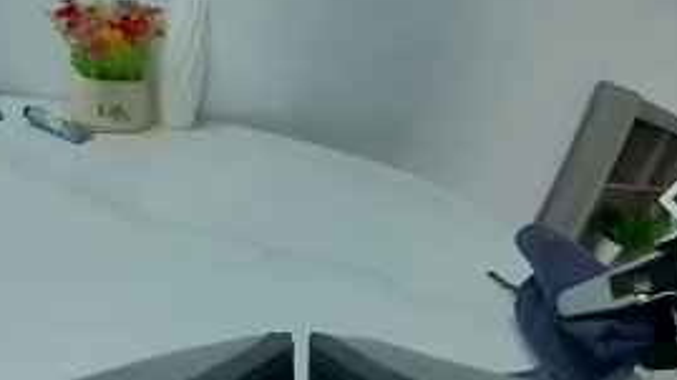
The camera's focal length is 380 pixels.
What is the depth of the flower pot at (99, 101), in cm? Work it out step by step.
Real size ~ 11.6 cm
Edge pixels: (71, 100), (149, 109)
Size in pixels = sqrt((149 - 71)**2 + (109 - 100)**2) = 79 px
Depth = focal length * real size / size in pixels = 380 * 11.6 / 79 = 55.8 cm
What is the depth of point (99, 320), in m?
0.254
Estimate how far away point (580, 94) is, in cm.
92.2
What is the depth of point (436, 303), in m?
0.360
